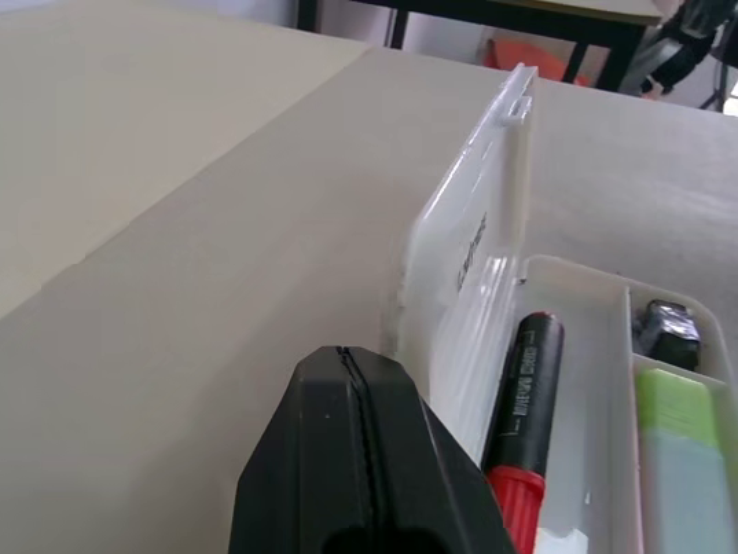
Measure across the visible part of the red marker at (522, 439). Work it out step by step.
Actual size ~ 1.9 cm
Edges: (489, 436), (548, 443)
Size in the image = sqrt((548 - 489)**2 + (443 - 436)**2) = 59 px
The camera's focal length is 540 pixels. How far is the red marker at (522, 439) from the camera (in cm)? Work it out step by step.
Depth = focal length * actual size / size in the image = 540 * 1.9 / 59 = 17.4 cm
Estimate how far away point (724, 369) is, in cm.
23.5
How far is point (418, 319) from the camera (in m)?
0.098
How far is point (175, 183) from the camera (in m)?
0.347
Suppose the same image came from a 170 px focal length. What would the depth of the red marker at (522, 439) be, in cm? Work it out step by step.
Depth = focal length * actual size / size in the image = 170 * 1.9 / 59 = 5.5 cm
